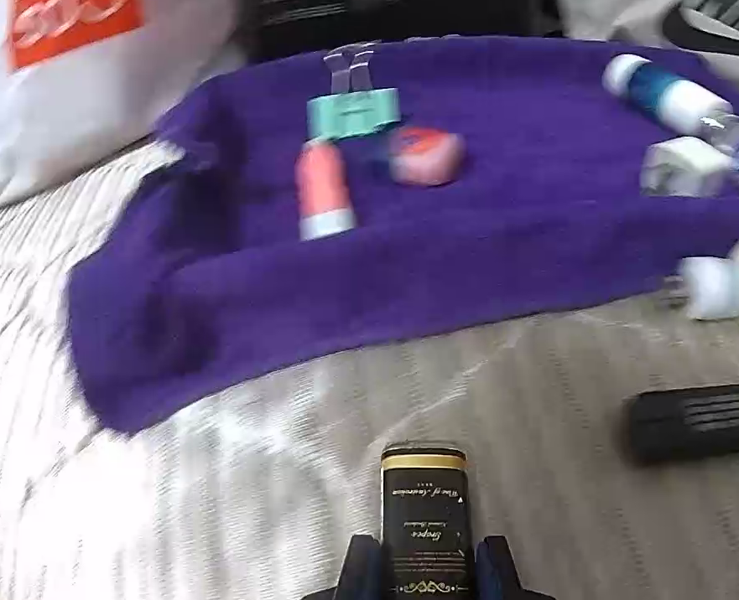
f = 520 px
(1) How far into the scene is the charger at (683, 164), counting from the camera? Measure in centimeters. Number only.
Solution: 19.4
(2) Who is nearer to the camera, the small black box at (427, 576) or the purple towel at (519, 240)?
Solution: small black box
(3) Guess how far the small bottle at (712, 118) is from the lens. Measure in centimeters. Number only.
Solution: 22.8
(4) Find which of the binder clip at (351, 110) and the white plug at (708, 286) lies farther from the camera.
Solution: binder clip
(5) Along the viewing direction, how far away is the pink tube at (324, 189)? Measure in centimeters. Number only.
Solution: 21.3
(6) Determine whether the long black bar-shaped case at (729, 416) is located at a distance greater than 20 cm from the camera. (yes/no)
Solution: no
